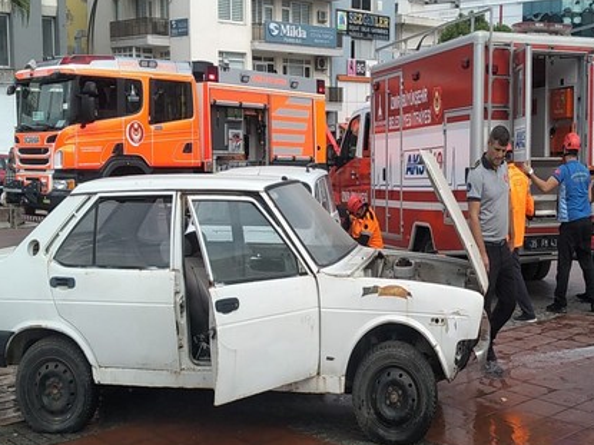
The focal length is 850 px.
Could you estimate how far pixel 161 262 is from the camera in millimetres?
5592

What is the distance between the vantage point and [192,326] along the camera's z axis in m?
5.72

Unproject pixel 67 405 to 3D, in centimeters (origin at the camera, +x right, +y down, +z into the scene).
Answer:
(-152, 123, 579)

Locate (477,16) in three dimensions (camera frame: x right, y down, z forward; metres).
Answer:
(2.10, -2.39, 9.87)

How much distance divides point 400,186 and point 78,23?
39.5 m

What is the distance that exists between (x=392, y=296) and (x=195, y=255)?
4.55ft

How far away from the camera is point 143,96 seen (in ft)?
57.3

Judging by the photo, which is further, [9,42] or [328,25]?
[328,25]

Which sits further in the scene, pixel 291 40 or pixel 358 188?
pixel 291 40

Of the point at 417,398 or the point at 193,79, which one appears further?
the point at 193,79

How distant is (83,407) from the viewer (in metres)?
5.73

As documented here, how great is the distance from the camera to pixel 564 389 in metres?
6.59

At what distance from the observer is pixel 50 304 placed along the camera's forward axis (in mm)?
5748

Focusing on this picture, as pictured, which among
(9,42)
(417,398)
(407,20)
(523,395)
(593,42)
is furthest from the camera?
(407,20)

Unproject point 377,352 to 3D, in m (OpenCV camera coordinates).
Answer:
(0.51, 0.83, 5.36)

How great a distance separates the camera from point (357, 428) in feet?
19.0

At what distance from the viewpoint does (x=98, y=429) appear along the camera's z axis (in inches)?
234

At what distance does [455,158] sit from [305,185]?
394 cm

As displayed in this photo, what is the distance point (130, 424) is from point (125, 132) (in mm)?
11743

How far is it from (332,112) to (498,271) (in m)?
43.4

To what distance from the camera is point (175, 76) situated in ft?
59.2

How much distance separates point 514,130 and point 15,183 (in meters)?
11.2

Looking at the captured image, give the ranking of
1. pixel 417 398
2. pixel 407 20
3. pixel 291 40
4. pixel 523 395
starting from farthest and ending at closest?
pixel 407 20, pixel 291 40, pixel 523 395, pixel 417 398
